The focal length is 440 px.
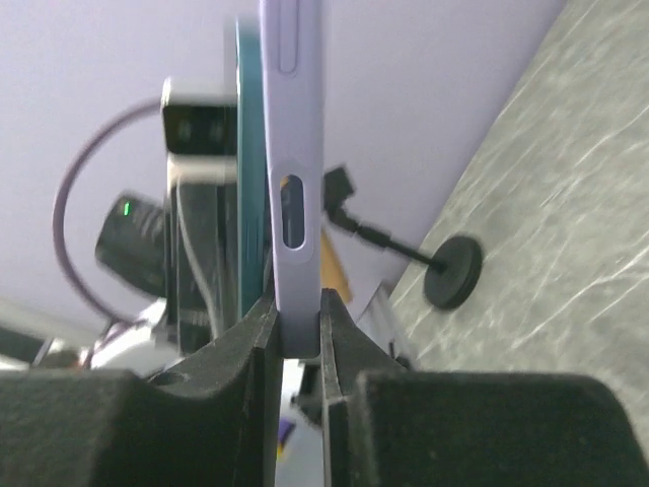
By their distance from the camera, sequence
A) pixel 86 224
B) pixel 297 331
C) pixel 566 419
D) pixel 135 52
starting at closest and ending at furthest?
pixel 566 419
pixel 297 331
pixel 135 52
pixel 86 224

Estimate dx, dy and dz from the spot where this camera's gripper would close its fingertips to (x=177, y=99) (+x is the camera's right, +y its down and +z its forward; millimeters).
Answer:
(-76, -99, 98)

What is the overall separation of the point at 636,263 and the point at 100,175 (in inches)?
27.77

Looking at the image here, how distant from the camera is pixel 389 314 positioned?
2.369 feet

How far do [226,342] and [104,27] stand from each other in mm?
684

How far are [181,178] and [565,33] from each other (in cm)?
57.9

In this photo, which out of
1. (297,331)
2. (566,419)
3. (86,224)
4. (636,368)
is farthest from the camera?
(86,224)

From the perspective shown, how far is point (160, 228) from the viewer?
1.045 ft

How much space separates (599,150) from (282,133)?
17.97 inches

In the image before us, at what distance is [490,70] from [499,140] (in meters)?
0.13

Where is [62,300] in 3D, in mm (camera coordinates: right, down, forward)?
(-457, 100, 757)

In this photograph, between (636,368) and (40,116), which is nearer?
(636,368)

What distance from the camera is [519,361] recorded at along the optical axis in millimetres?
428

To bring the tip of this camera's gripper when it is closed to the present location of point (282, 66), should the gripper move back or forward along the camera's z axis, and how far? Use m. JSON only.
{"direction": "back", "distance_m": 0.063}

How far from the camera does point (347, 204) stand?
0.74 metres

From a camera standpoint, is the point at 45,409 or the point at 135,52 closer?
the point at 45,409

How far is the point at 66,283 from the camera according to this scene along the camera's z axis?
74.6cm

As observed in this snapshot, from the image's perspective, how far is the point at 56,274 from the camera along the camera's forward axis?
0.74m

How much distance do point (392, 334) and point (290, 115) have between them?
629 millimetres

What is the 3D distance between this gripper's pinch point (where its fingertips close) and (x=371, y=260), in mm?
645

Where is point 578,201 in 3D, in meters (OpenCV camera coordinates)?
(0.255, -0.042, 0.442)

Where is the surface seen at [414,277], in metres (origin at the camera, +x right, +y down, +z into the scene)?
(0.143, 0.054, 0.706)

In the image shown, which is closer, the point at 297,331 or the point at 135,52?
the point at 297,331

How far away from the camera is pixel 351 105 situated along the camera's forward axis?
2.236ft

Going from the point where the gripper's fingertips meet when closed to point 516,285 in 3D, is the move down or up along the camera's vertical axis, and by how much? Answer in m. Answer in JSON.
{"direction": "down", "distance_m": 0.027}

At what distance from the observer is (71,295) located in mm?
755

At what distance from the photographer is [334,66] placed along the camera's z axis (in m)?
0.66
